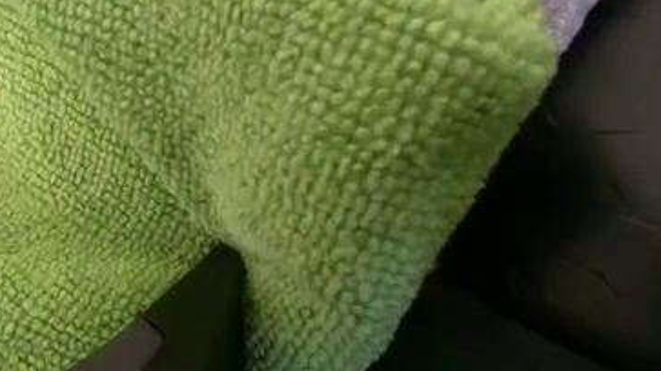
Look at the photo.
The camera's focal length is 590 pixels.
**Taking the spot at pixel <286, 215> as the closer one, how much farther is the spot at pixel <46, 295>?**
2.2 cm

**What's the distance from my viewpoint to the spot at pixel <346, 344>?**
8.3 cm

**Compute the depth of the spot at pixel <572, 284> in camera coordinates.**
9.2 cm

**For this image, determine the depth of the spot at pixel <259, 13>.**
7.5 cm

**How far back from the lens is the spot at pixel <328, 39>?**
7.3 cm

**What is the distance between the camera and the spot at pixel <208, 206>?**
9.4 cm

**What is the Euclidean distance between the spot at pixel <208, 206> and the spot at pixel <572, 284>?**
5.6 cm

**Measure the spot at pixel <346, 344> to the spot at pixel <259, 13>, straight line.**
4.6 cm

